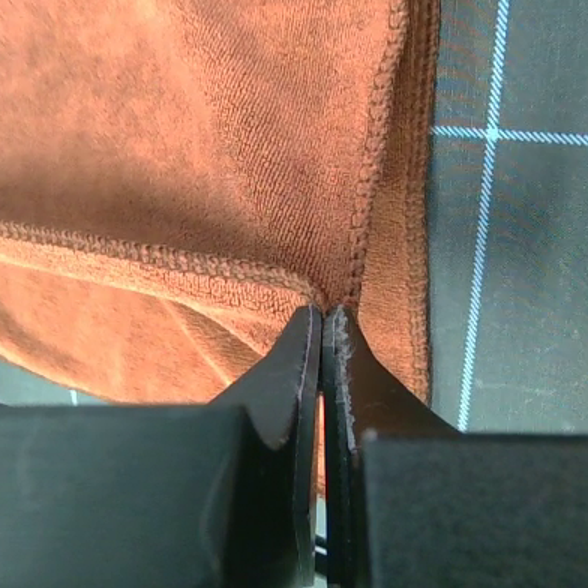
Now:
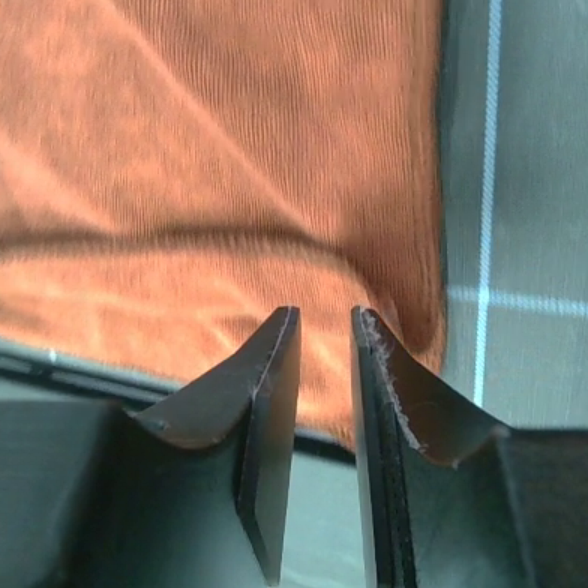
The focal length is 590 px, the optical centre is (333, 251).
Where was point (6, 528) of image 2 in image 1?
on the gripper
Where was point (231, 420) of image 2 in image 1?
on the gripper
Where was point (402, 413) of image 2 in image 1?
on the gripper
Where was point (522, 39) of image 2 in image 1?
[503, 231]
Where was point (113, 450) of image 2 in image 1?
on the gripper
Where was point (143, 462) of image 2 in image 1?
on the gripper
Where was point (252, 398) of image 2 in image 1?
on the gripper
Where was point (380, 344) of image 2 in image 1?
on the gripper
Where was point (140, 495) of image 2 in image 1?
on the gripper
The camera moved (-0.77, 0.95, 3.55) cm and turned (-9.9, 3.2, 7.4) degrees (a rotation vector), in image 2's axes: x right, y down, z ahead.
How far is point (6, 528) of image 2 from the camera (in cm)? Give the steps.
In image 1: it moves with the camera, so can't triangulate
Depth ~ 3.0 cm
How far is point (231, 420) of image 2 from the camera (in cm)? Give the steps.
In image 1: it moves with the camera, so can't triangulate
Depth ~ 7.6 cm
